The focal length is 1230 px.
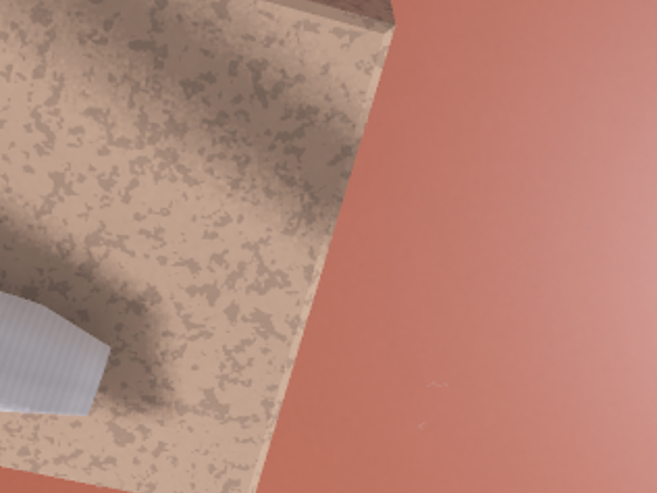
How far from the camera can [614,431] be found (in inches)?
7.98

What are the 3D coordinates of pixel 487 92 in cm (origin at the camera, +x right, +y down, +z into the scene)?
(2.3, -2.2, 17.7)

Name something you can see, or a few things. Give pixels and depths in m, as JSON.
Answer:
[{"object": "box", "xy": [48, 109], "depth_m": 0.108}]

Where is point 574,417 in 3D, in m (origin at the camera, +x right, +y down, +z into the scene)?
(0.041, 0.028, 0.201)

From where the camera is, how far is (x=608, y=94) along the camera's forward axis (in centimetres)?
17.7

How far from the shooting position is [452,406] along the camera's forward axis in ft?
0.657

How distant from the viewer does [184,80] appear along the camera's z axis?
0.107 m

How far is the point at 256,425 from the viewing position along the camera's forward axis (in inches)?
4.81

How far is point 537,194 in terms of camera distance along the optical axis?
0.603 ft

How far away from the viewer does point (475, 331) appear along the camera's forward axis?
0.194 m

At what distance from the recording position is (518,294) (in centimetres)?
19.1
